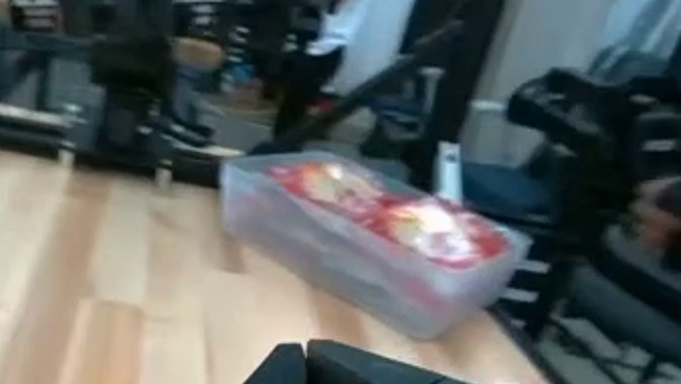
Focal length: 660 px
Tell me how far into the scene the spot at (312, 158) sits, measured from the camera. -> 0.769 m.
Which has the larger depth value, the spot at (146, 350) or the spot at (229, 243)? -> The spot at (229, 243).
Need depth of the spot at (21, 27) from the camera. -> 0.556 m.
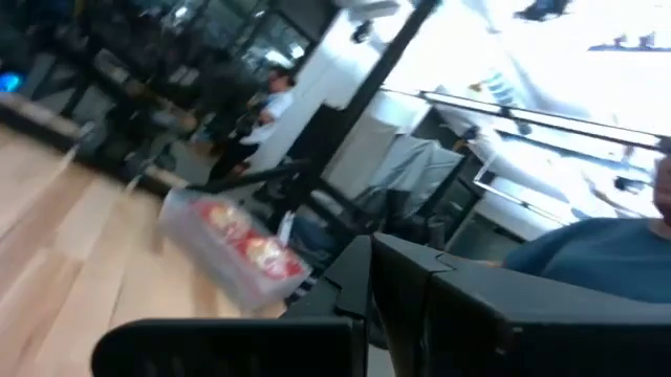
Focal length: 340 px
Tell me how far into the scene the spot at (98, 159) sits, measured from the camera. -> 0.665 m.
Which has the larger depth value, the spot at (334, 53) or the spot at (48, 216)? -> The spot at (334, 53).
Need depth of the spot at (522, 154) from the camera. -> 4.131 m.
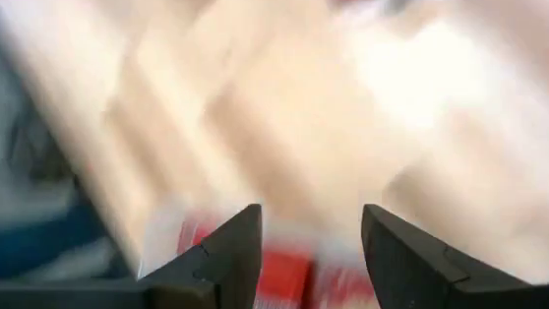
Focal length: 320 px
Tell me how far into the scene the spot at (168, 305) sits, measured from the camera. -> 0.038 m.
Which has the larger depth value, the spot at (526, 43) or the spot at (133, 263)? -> The spot at (133, 263).
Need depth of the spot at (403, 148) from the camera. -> 0.228 m.
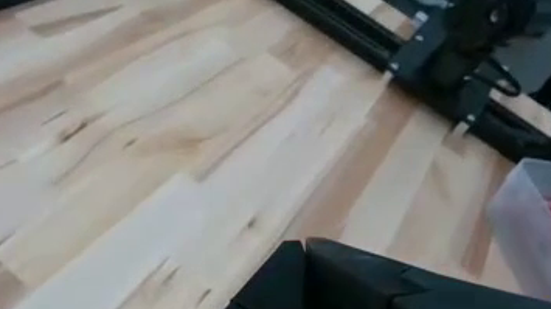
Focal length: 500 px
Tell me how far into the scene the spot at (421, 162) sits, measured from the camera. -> 0.580 m.
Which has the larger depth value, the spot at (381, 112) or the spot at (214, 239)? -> The spot at (381, 112).
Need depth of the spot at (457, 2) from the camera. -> 0.603 m.
